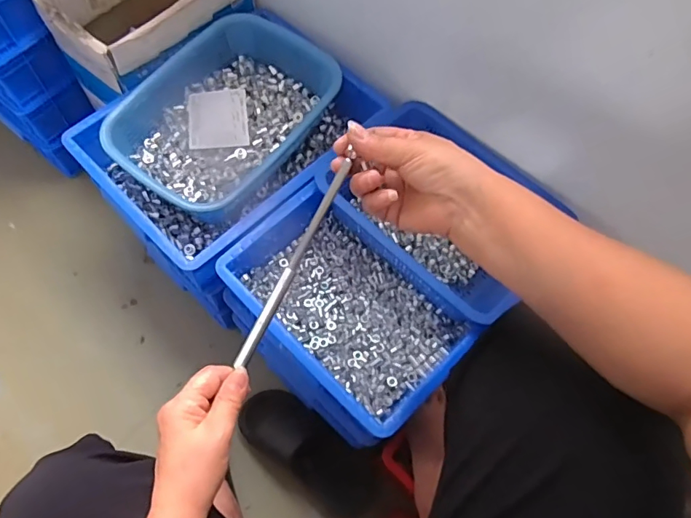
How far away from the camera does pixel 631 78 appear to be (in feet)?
1.866

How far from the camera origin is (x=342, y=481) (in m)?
0.763

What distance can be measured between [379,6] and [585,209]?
1.357ft

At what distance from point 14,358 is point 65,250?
0.762 ft

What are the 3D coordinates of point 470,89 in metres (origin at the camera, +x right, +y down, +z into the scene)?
(0.172, -0.240, 0.715)

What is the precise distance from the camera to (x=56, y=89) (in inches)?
33.02

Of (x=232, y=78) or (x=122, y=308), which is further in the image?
(x=122, y=308)

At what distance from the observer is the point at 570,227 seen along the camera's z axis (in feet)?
1.203

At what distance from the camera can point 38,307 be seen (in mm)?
894

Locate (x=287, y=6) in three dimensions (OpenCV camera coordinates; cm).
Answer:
(-10.2, -42.4, 81.6)

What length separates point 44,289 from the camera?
2.987ft

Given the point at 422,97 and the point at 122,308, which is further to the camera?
the point at 122,308

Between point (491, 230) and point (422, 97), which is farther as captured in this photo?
point (422, 97)

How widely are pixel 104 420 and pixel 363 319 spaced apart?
1.686ft

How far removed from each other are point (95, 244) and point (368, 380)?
0.661 meters

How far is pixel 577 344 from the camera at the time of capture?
0.371 m

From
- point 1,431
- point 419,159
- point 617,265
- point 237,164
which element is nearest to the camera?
point 617,265

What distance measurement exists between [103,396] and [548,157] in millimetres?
837

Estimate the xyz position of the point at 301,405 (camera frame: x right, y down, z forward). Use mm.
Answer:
(-74, 240, 784)

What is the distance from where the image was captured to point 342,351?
67.5 cm

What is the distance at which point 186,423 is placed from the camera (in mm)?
369

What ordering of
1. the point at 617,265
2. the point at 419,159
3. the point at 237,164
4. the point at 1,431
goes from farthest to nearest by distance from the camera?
the point at 1,431, the point at 237,164, the point at 419,159, the point at 617,265

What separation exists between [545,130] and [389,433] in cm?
45.1
